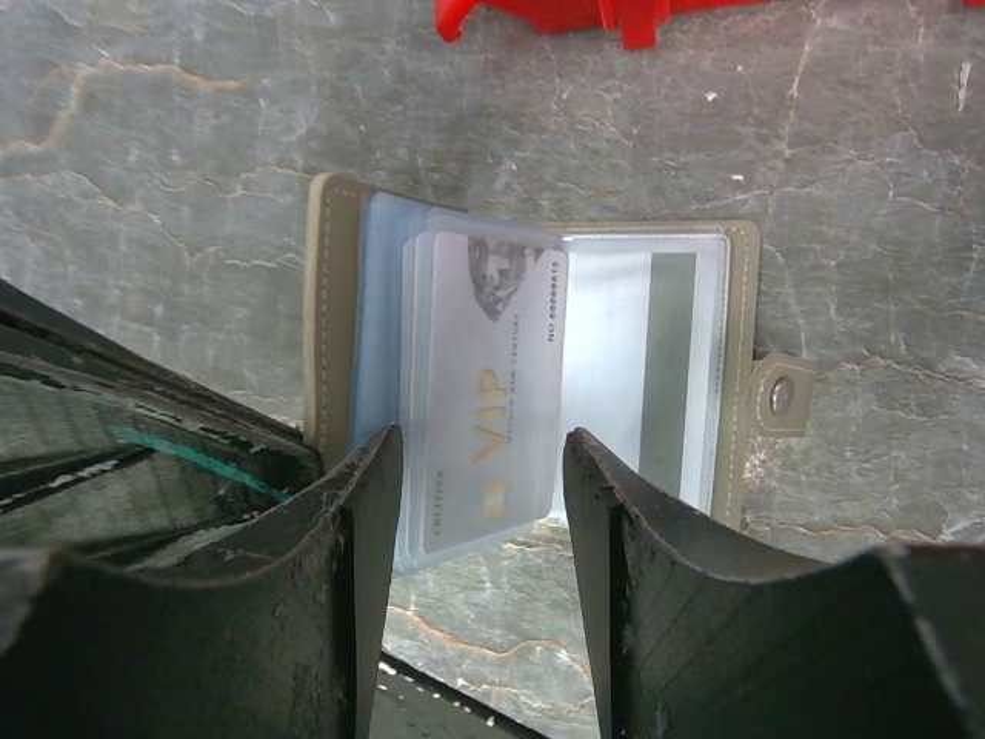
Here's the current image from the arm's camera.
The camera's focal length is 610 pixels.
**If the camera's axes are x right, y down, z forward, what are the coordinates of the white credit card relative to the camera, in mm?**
(-1, 0, 171)

